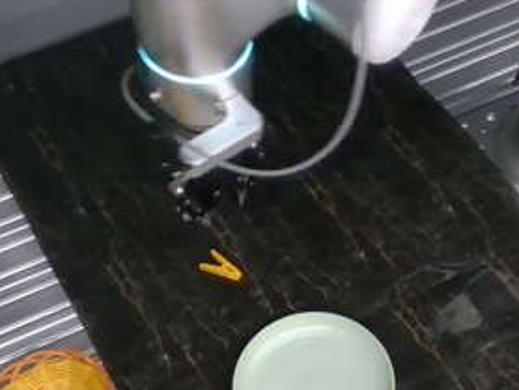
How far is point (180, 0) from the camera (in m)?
0.66
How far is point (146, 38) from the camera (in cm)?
71.9
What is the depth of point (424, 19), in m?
0.74
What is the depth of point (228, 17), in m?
0.70
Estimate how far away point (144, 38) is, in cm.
71.9
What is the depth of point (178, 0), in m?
0.66
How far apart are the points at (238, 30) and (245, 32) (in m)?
0.02
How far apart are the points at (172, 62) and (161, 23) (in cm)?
4.9
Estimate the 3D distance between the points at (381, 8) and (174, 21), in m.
0.17
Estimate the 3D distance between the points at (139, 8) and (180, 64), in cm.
5.9
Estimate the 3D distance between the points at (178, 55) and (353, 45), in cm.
14.7
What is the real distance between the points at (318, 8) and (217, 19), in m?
0.09
